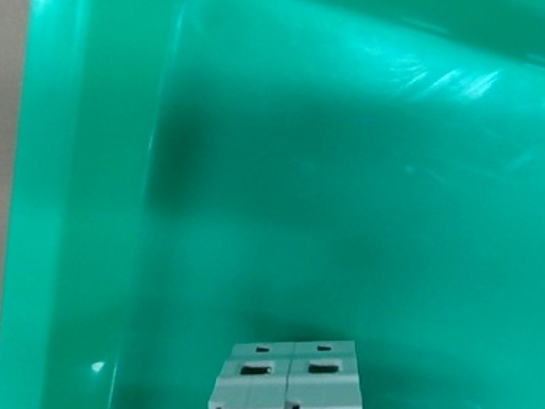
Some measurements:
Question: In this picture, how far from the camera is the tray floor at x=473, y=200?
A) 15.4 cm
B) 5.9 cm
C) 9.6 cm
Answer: A

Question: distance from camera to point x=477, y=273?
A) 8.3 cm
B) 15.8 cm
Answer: B

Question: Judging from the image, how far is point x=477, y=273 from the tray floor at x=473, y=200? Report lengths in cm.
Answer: 2.2 cm

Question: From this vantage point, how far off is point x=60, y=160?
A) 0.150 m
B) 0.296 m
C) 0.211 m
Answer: A

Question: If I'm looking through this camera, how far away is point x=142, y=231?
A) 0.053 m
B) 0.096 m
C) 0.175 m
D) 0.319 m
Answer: C

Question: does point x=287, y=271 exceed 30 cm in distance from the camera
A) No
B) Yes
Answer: A

